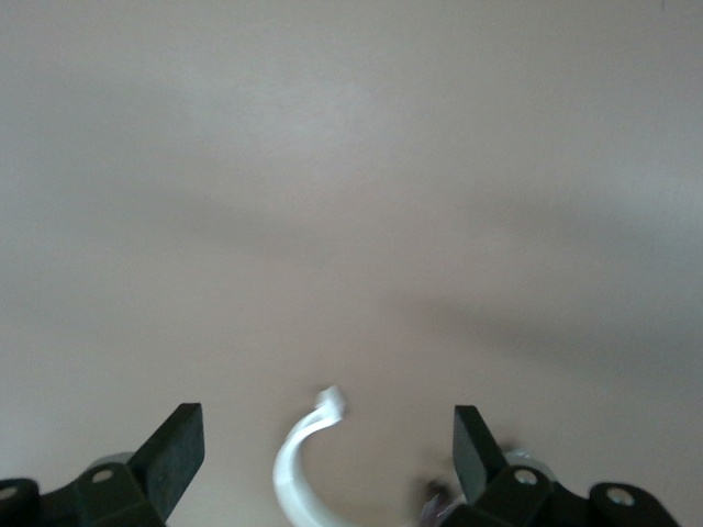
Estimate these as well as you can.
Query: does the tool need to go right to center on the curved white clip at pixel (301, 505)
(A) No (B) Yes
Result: A
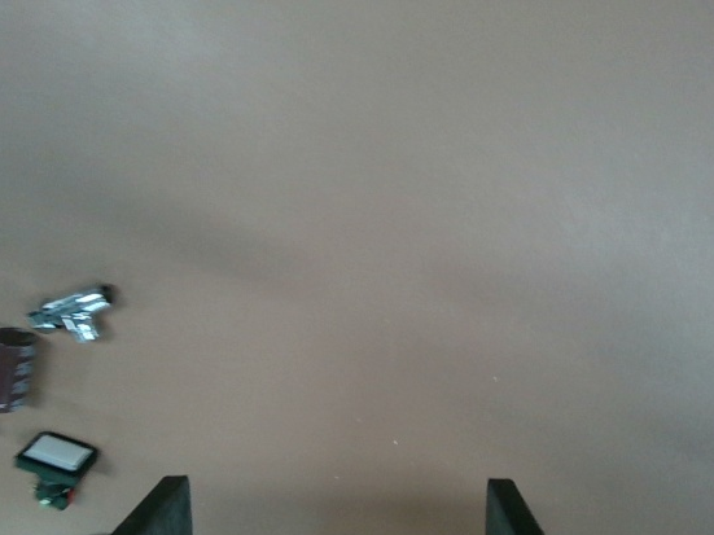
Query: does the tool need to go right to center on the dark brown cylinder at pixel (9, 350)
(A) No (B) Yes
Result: A
